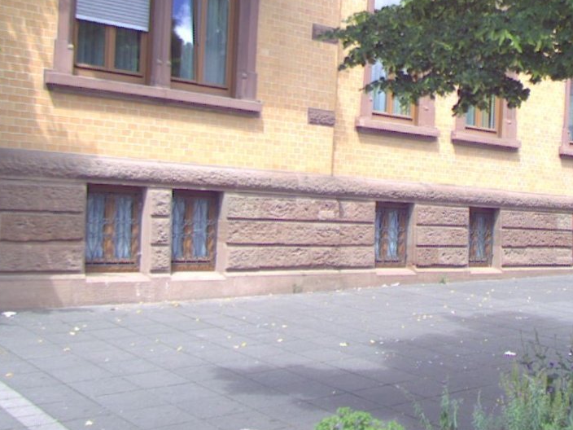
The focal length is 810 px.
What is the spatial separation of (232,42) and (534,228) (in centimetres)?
629

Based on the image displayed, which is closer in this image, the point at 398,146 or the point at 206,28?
the point at 206,28

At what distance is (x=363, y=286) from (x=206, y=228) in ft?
7.96

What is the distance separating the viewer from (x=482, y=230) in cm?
1306

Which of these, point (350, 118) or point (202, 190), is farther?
point (350, 118)

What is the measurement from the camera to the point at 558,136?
45.5 feet

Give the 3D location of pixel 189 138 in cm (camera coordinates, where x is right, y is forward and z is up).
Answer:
(-113, 969, 87)

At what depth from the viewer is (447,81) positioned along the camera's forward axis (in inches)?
165

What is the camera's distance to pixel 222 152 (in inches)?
392

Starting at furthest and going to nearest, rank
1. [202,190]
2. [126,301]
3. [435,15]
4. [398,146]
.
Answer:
[398,146] > [202,190] > [126,301] > [435,15]

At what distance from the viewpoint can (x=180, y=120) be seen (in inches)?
378

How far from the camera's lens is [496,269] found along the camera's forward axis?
1281 centimetres

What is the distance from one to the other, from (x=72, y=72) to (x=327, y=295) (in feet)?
12.7

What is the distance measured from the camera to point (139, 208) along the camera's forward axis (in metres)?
9.46

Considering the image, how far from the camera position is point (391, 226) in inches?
469

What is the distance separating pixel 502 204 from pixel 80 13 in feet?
23.8

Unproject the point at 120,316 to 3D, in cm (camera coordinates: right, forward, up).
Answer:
(-160, 809, -95)

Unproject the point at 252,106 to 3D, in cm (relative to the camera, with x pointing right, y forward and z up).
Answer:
(-40, 1000, 129)

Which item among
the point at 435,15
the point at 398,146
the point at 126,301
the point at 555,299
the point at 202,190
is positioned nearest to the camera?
the point at 435,15

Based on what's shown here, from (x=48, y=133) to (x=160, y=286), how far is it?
79.4 inches

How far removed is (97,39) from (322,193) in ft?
11.1

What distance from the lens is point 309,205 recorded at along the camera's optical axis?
10593mm
